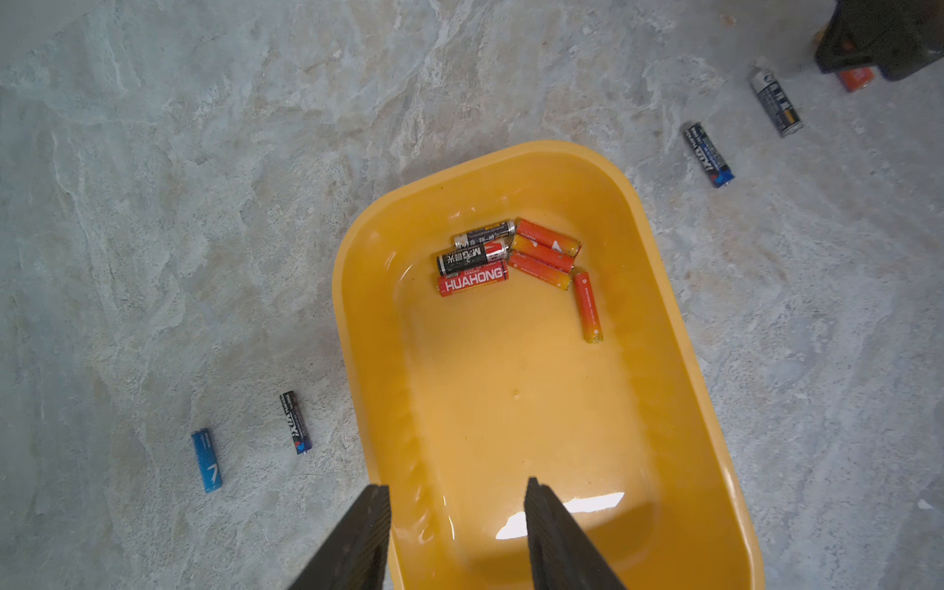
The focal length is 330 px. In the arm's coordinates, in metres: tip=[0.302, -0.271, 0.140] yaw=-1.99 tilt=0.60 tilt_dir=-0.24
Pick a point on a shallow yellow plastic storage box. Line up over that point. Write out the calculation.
Shallow yellow plastic storage box: pixel (489, 400)
Going straight down, the gripper lands at: (484, 411)
Gap right in the image ≈ 0.003 m
Gap up in the image ≈ 0.007 m
Image right, in the arm's axes = (cos(yaw), sin(yaw)) = (cos(-1.99), sin(-1.99)) = (-0.407, -0.913)
Image up, in the arm's axes = (-sin(yaw), cos(yaw)) = (0.913, -0.407)
Move = gap right * image right + gap up * image up = 0.003 * (-0.407, -0.913) + 0.007 * (0.913, -0.407) = (0.005, -0.006) m
Target = tip + move = (0.302, -0.271) + (0.005, -0.006) = (0.307, -0.277) m
Distance to move = sqrt(0.005^2 + (-0.006)^2) = 0.008 m
Lined up to begin with (within 0.02 m)? 0.008 < 0.02, so yes
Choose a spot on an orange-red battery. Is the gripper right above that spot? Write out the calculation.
Orange-red battery: pixel (519, 261)
Going straight down, the gripper lands at: (484, 411)
Gap right in the image ≈ 0.024 m
Gap up in the image ≈ 0.093 m
Image right, in the arm's axes = (cos(yaw), sin(yaw)) = (cos(-1.99), sin(-1.99)) = (-0.407, -0.913)
Image up, in the arm's axes = (-sin(yaw), cos(yaw)) = (0.913, -0.407)
Move = gap right * image right + gap up * image up = 0.024 * (-0.407, -0.913) + 0.093 * (0.913, -0.407) = (0.075, -0.060) m
Target = tip + move = (0.302, -0.271) + (0.075, -0.060) = (0.377, -0.331) m
Distance to move = sqrt(0.075^2 + (-0.060)^2) = 0.096 m
Lined up (within 0.02 m)? 0.096 >= 0.02, so no
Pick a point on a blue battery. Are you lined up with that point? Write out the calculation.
Blue battery: pixel (201, 437)
Going straight down, the gripper lands at: (484, 411)
Gap right in the image ≈ -0.206 m
Gap up in the image ≈ -0.019 m
Image right, in the arm's axes = (cos(yaw), sin(yaw)) = (cos(-1.99), sin(-1.99)) = (-0.407, -0.913)
Image up, in the arm's axes = (-sin(yaw), cos(yaw)) = (0.913, -0.407)
Move = gap right * image right + gap up * image up = -0.206 * (-0.407, -0.913) + (-0.019) * (0.913, -0.407) = (0.066, 0.196) m
Target = tip + move = (0.302, -0.271) + (0.066, 0.196) = (0.368, -0.075) m
Distance to move = sqrt(0.066^2 + 0.196^2) = 0.207 m
Lined up (within 0.02 m)? 0.207 >= 0.02, so no
